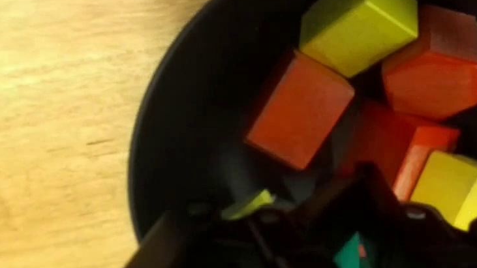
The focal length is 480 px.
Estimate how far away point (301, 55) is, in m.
0.18
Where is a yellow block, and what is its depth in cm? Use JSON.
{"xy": [361, 21], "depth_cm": 16.8}
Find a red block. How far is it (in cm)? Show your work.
Location: (308, 94)
Edges: (272, 156), (323, 66)
Apparent size = √((323 − 272)² + (156 − 66)²) = 103 px
Actual size ≈ 4.1 cm
Depth = focal length × actual size ÷ apparent size = 480 × 4.1 ÷ 103 = 19.1 cm
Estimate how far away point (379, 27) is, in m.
0.17
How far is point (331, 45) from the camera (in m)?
0.18
